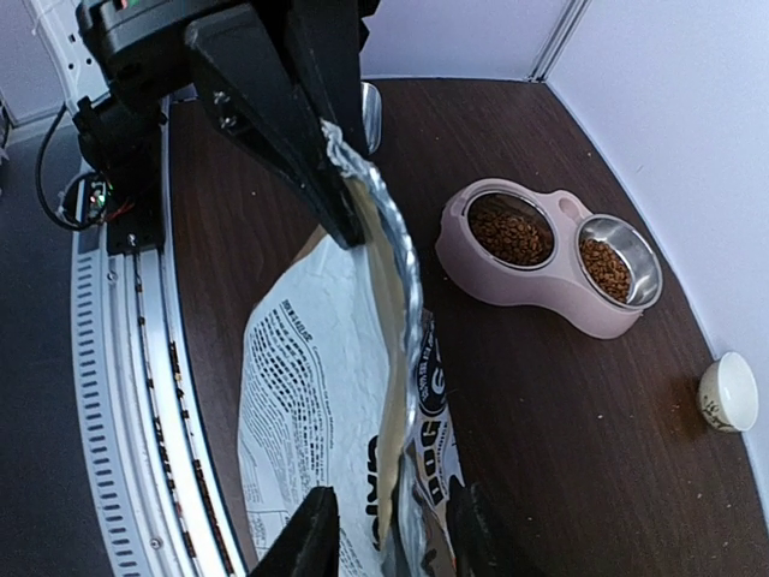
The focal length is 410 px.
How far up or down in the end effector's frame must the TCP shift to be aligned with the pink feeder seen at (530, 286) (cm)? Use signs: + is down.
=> 9.1
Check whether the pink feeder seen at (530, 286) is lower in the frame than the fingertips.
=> no
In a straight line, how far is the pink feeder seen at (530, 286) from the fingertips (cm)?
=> 38.6
